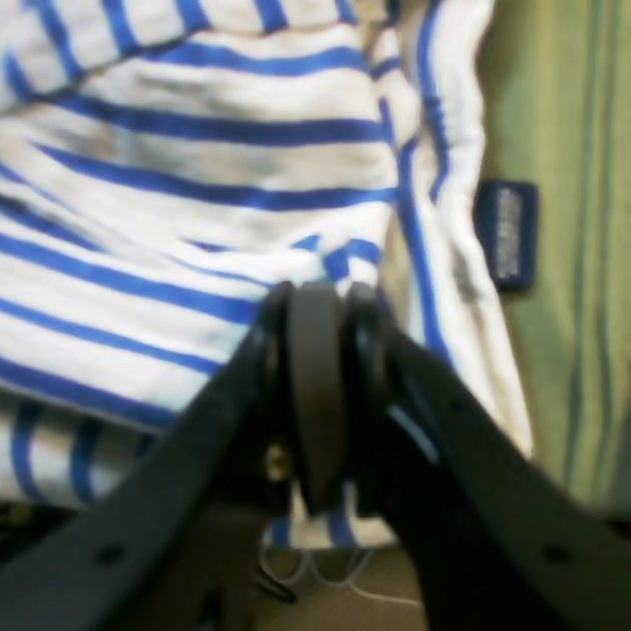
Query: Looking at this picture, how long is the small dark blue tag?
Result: Approximately 3.4 cm.
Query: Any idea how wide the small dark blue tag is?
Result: Approximately 1.8 cm.
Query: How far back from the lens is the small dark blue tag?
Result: Approximately 16.4 cm.
